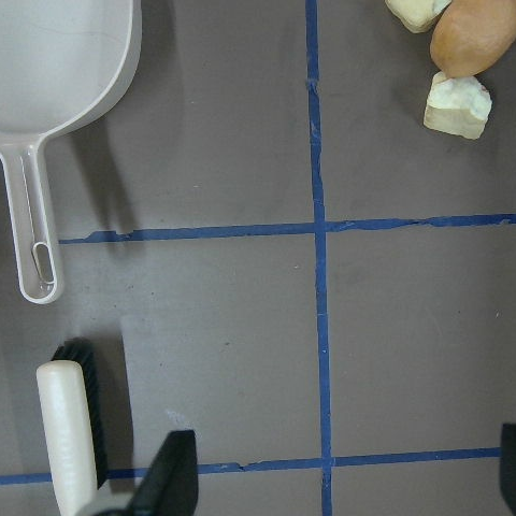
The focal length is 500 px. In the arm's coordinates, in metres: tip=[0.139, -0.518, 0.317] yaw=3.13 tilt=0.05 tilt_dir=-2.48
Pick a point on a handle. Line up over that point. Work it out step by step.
Handle: at (37, 244)
Going straight down, the gripper lands at: (308, 291)
Error right in the picture: about -0.215 m
Error up in the picture: about 0.056 m
Picture right, in the arm's axes = (cos(yaw), sin(yaw)) = (cos(3.13), sin(3.13)) = (-1.000, 0.012)
Picture up, in the arm's axes = (-sin(yaw), cos(yaw)) = (-0.012, -1.000)
Move = error right * picture right + error up * picture up = -0.215 * (-1.000, 0.012) + 0.056 * (-0.012, -1.000) = (0.214, -0.059) m
Target = tip + move = (0.139, -0.518) + (0.214, -0.059) = (0.353, -0.577) m
Length of the move = sqrt(0.214^2 + (-0.059)^2) = 0.222 m
Lined up to begin with (within 0.02 m)? 0.222 >= 0.02, so no
